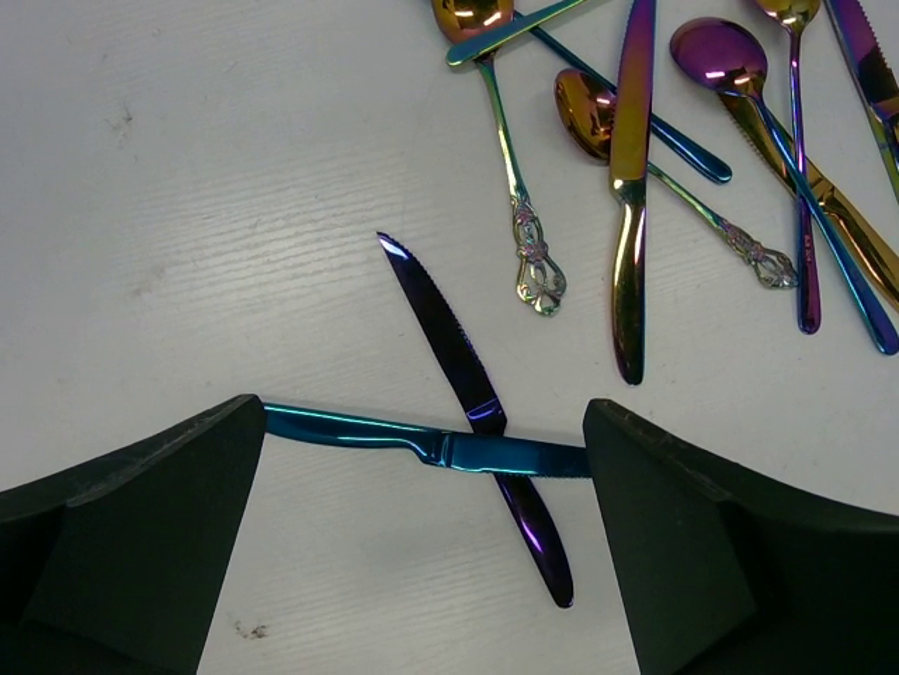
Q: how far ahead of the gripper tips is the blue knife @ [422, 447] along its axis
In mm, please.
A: 56 millimeters
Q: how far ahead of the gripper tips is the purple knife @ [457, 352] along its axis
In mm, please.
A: 95 millimeters
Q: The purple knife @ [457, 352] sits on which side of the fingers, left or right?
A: right
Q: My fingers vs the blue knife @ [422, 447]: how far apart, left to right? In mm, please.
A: left by 6 millimeters
